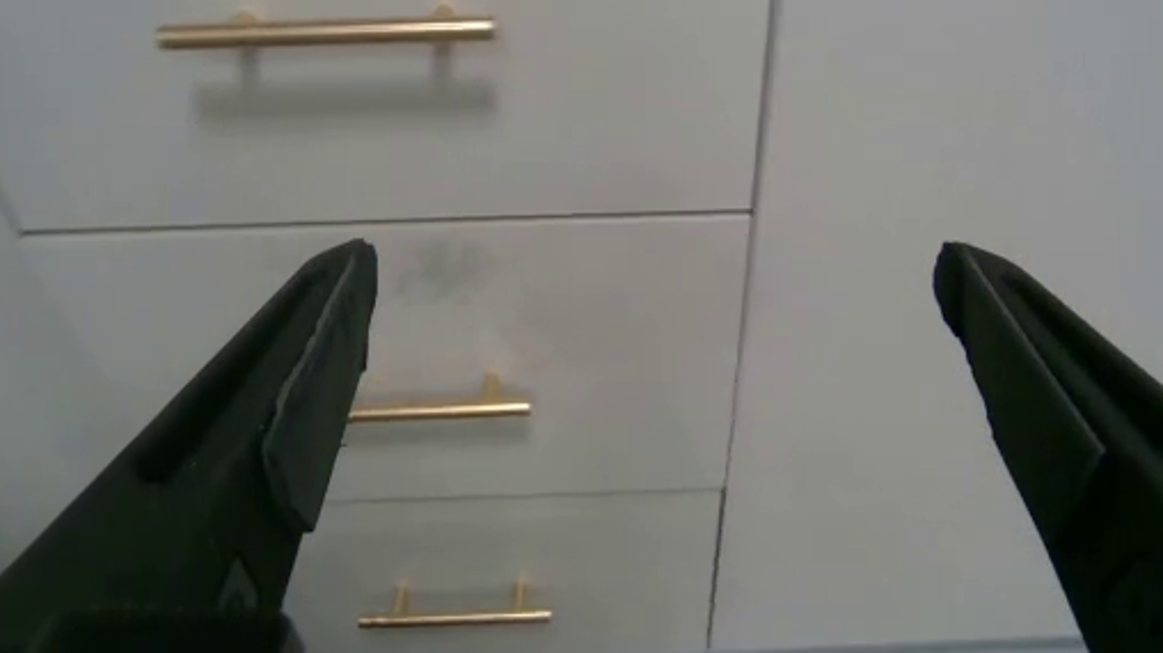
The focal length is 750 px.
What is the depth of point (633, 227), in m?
0.429
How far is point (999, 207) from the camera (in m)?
0.436
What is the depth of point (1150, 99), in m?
0.402
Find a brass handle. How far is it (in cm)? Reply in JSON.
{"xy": [442, 28], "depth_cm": 34.1}
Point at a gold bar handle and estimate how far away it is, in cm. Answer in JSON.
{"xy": [488, 406], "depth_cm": 48.4}
